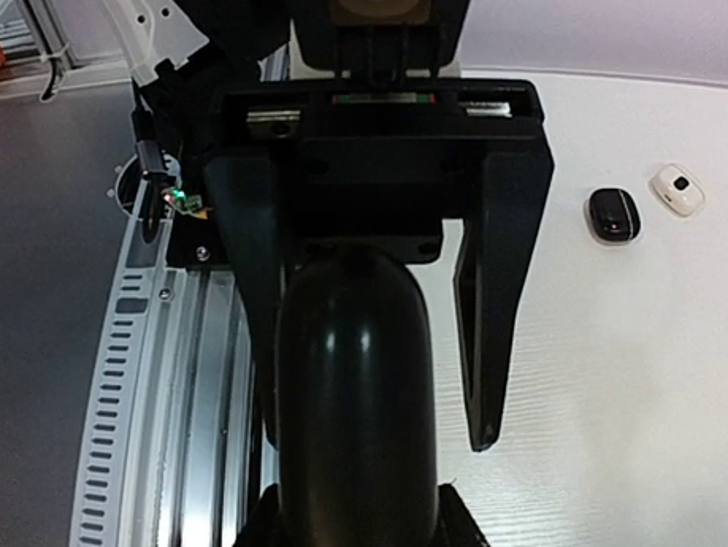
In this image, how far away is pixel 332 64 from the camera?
119 millimetres

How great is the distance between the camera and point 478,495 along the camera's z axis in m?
0.35

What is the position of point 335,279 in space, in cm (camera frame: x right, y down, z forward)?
(-0.4, 0.1, 7.7)

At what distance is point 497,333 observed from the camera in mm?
134

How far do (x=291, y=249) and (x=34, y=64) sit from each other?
0.67m

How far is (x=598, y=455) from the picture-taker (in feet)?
1.18

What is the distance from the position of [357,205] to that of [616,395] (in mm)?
309

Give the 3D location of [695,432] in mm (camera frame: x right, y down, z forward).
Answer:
(261, 130, 362)

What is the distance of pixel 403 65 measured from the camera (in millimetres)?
117

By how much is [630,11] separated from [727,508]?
0.56 m

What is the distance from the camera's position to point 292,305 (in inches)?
3.06

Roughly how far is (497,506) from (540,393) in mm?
91

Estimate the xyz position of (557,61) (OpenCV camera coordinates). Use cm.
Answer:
(25.2, -27.0, 63.1)

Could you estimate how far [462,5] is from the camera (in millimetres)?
97

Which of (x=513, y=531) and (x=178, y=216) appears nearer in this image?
(x=513, y=531)

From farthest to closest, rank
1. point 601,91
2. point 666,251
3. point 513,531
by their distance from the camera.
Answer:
point 601,91, point 666,251, point 513,531

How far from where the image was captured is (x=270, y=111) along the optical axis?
0.15 m

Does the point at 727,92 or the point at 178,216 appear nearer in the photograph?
the point at 178,216

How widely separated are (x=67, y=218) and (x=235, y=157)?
1.368 ft

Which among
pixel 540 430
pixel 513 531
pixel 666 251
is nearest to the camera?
pixel 513 531

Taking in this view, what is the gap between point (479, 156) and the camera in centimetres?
14.6

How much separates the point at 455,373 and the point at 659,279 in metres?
0.20

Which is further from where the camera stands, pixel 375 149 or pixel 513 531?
pixel 513 531
